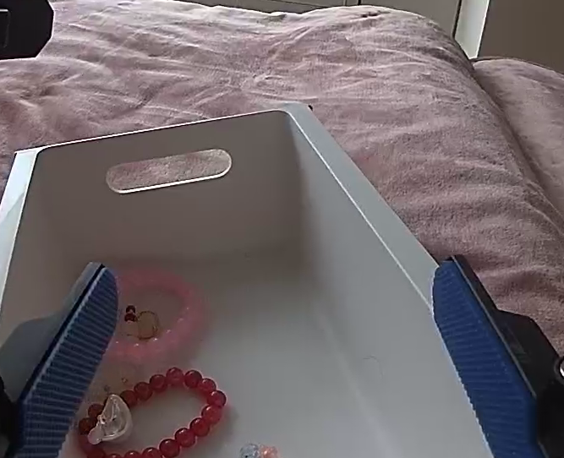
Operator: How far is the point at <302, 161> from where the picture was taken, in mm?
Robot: About 307 millimetres.
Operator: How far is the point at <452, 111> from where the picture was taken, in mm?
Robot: About 452 millimetres.
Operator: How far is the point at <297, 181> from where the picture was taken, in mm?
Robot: About 327 millimetres.
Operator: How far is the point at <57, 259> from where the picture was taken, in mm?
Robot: About 297 millimetres.
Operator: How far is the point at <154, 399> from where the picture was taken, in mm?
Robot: About 266 millimetres.
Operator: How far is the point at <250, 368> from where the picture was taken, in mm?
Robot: About 286 millimetres.
